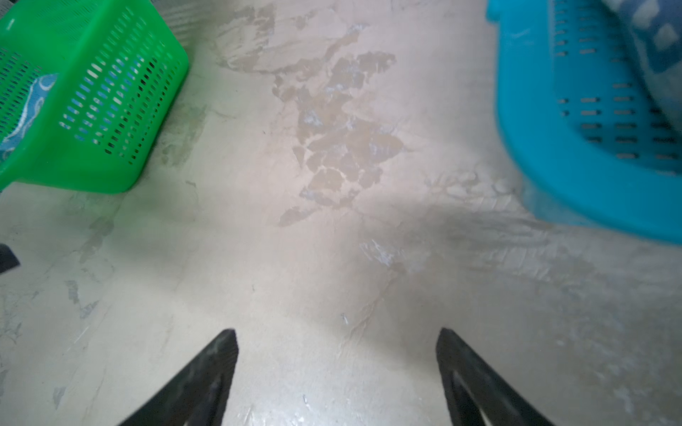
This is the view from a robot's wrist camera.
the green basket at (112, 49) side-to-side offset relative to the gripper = Left 21 cm
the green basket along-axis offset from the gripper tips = 21 cm
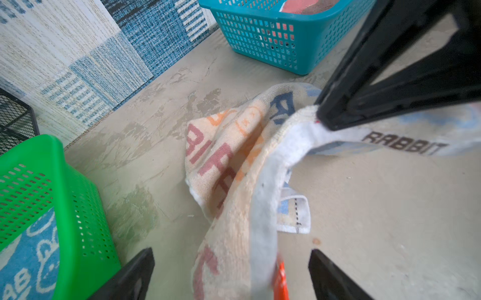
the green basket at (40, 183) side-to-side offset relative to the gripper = Left 29 cm
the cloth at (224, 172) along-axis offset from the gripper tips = 9 cm
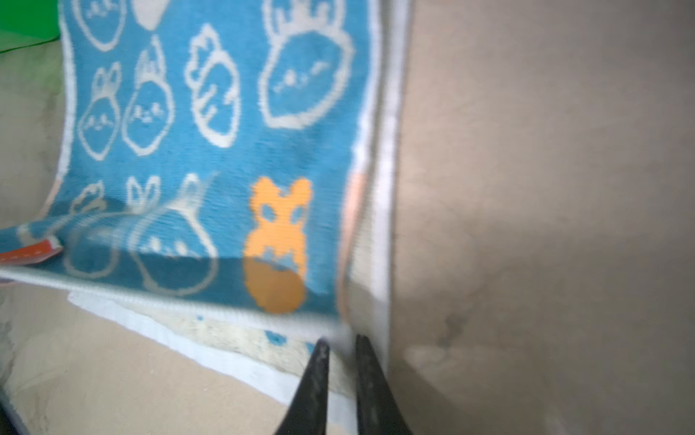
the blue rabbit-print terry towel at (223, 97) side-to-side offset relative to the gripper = Left 6 cm
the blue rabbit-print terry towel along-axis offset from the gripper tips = 7 cm
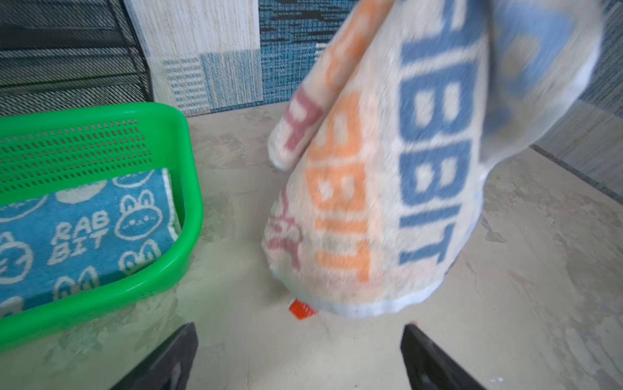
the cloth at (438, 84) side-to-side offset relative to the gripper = Right 7 cm
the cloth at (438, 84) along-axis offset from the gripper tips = 6 cm
